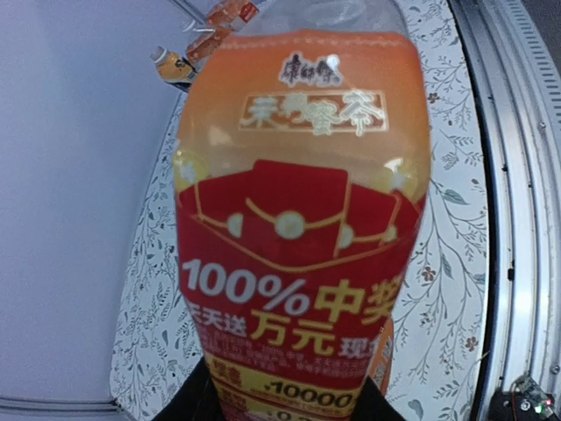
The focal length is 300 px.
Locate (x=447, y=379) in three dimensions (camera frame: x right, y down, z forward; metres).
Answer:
(0.178, 0.181, 0.243)

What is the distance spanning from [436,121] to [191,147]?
15.10 inches

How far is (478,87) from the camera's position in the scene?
12.64 inches

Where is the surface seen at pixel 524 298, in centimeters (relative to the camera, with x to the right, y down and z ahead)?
(25.4, 9.4, 22.4)

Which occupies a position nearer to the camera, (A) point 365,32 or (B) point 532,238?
(A) point 365,32

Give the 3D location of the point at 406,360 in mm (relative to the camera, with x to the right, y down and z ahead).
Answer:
(140, 168, 276)

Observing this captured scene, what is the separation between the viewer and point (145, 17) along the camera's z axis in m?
0.704

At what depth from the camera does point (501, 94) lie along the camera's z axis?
0.297 meters

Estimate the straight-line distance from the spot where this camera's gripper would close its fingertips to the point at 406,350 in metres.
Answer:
0.256

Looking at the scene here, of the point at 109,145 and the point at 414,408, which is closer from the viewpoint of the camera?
the point at 414,408

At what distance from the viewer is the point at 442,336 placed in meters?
0.264

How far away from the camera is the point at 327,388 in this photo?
0.053 m

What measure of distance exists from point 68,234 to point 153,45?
576mm

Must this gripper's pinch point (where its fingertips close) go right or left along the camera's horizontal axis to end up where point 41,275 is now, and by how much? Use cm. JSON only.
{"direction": "left", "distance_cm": 50.8}

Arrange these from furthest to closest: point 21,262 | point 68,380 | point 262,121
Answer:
point 68,380 > point 21,262 > point 262,121

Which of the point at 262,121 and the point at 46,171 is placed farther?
the point at 46,171

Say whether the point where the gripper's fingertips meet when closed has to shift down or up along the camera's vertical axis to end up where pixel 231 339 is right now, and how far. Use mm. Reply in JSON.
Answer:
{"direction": "up", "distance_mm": 24}

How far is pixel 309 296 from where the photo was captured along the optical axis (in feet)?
0.159

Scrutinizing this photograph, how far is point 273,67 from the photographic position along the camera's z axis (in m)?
0.049

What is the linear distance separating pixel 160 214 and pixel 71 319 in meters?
0.333

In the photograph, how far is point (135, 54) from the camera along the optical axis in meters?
0.692

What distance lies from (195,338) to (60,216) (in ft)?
1.332

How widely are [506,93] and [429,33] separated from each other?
17.1 cm

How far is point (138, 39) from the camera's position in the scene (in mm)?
695

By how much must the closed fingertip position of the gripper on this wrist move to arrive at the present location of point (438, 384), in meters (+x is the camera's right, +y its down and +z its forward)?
(0.170, 0.136, 0.152)

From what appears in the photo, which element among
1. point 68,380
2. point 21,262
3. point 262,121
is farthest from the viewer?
point 68,380

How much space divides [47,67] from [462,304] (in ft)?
2.857
